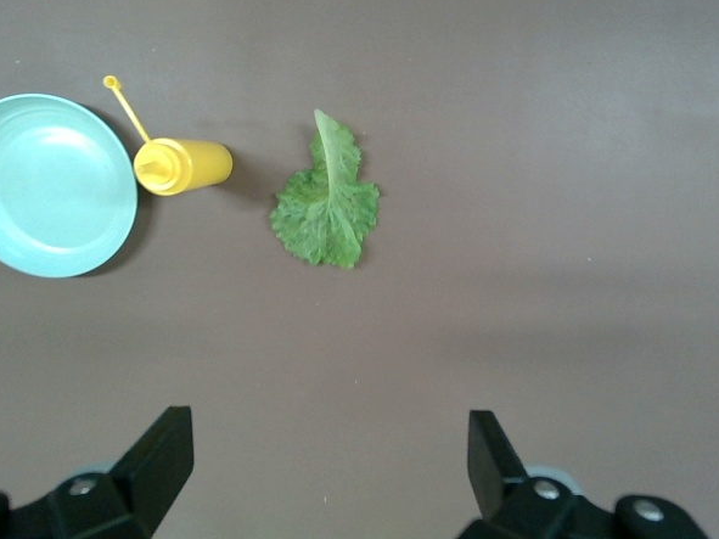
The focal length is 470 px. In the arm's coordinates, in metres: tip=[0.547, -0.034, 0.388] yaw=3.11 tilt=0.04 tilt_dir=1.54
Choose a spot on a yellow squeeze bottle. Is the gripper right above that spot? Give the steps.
Yellow squeeze bottle: at (184, 166)
Where the gripper would land: (352, 250)
Offset right in the picture ≈ -0.137 m
Offset up in the picture ≈ 0.095 m
Picture right, in the arm's axes = (cos(yaw), sin(yaw)) = (cos(3.11), sin(3.11)) = (-1.000, 0.032)
Picture up, in the arm's axes = (-sin(yaw), cos(yaw)) = (-0.032, -1.000)
Move = offset right * picture right + offset up * picture up = -0.137 * (-1.000, 0.032) + 0.095 * (-0.032, -1.000) = (0.134, -0.099) m
New position = tip + move = (0.547, -0.034) + (0.134, -0.099) = (0.681, -0.133) m
Length of the move = sqrt(0.134^2 + (-0.099)^2) = 0.167 m
Lined up (within 0.02 m)? 0.167 >= 0.02, so no
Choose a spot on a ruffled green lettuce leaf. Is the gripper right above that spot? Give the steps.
Ruffled green lettuce leaf: at (326, 198)
Where the gripper would land: (352, 250)
Offset right in the picture ≈ -0.027 m
Offset up in the picture ≈ 0.058 m
Picture right, in the arm's axes = (cos(yaw), sin(yaw)) = (cos(3.11), sin(3.11)) = (-1.000, 0.032)
Picture up, in the arm's axes = (-sin(yaw), cos(yaw)) = (-0.032, -1.000)
Move = offset right * picture right + offset up * picture up = -0.027 * (-1.000, 0.032) + 0.058 * (-0.032, -1.000) = (0.025, -0.059) m
New position = tip + move = (0.547, -0.034) + (0.025, -0.059) = (0.572, -0.093) m
Length of the move = sqrt(0.025^2 + (-0.059)^2) = 0.064 m
Lined up (within 0.02 m)? 0.064 >= 0.02, so no
